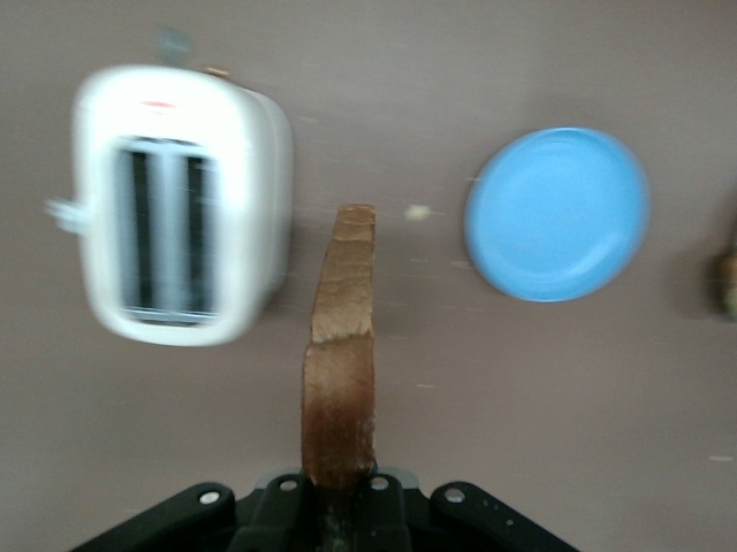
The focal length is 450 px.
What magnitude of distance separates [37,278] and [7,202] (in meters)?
0.089

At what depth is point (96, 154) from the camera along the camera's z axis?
32.7 cm

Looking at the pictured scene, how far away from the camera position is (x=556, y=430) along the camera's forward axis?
24.22 inches

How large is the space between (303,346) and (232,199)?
0.259 meters

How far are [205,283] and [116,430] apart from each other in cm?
34.9

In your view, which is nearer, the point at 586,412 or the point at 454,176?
the point at 454,176

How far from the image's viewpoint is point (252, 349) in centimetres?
55.5

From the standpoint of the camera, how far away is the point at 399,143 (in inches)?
19.34

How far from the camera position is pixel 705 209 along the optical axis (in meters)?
0.532

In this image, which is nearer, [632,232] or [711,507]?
[632,232]

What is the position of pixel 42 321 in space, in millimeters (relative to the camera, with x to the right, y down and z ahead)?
(-395, 49, 529)

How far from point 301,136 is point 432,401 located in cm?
37.0

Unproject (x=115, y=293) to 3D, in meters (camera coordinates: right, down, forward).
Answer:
(-0.208, 0.010, 0.360)

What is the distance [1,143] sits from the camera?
1.543 feet

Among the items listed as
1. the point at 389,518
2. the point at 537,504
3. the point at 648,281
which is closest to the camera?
the point at 389,518

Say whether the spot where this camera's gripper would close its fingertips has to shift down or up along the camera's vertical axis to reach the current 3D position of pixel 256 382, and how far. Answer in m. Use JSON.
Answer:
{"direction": "down", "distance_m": 0.067}

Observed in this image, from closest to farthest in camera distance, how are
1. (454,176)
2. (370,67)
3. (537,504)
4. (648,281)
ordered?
(370,67) < (454,176) < (648,281) < (537,504)

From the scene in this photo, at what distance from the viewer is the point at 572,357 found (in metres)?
0.583

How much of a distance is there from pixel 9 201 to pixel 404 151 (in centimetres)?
43.9

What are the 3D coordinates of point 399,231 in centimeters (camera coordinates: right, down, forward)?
(3.1, -5.7, 52.1)

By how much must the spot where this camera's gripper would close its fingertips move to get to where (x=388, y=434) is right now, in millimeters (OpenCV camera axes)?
(32, 145, 438)

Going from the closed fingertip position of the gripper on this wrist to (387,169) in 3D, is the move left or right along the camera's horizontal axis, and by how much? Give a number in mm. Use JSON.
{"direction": "right", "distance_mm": 27}

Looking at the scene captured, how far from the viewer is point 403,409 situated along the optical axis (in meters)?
0.593

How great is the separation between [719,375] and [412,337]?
42.7 centimetres

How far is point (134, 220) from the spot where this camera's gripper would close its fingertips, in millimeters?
280

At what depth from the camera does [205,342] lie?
0.377 metres

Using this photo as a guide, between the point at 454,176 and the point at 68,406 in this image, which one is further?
the point at 68,406
